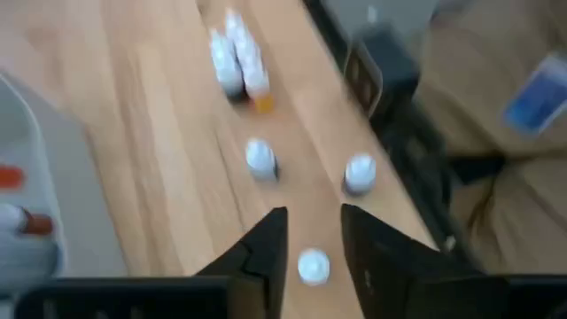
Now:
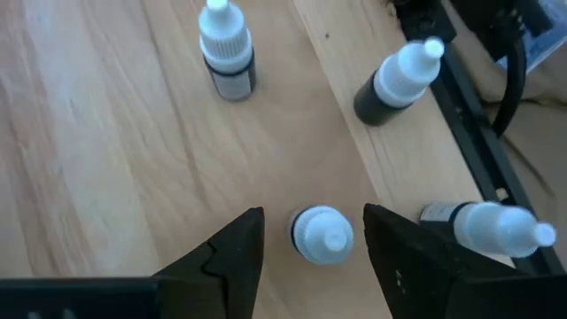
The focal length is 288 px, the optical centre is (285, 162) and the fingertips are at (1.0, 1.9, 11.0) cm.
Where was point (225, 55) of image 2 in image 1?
[259, 165]
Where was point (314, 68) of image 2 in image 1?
[316, 164]
